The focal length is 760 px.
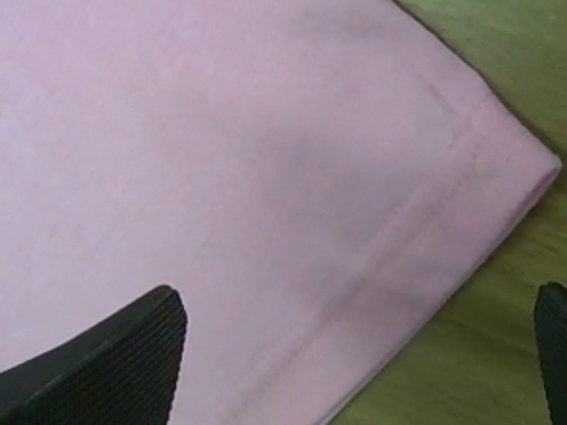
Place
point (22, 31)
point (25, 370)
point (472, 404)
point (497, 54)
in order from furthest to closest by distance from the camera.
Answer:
point (22, 31) > point (472, 404) > point (497, 54) > point (25, 370)

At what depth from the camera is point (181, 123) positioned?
19.9 centimetres

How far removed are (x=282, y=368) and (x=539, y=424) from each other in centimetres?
6.8

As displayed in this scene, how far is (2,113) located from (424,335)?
0.443ft

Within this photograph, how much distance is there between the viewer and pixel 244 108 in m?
0.190

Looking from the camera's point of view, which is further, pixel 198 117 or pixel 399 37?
pixel 198 117

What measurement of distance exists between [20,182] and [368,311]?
11.1cm

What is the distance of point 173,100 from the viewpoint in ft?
0.653

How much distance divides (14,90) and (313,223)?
3.79 inches

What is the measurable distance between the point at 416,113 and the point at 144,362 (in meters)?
0.080

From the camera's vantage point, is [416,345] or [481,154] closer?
[481,154]

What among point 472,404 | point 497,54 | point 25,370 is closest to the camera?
point 25,370

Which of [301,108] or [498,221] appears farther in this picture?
[301,108]

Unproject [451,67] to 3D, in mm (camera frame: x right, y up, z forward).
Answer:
(37, 32, 163)

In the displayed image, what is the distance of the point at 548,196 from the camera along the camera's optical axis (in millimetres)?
161

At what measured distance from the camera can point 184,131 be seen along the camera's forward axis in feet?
0.655

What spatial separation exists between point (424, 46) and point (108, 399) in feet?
0.325

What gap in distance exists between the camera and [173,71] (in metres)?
0.197

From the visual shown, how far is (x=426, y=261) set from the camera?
0.176 metres

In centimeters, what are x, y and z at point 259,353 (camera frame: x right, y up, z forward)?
(-0.6, -3.8, 20.5)

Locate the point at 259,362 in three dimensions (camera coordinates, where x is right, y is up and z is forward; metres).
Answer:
(-0.006, -0.040, 0.206)

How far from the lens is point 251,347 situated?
0.206m

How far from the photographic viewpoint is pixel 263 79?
0.186m
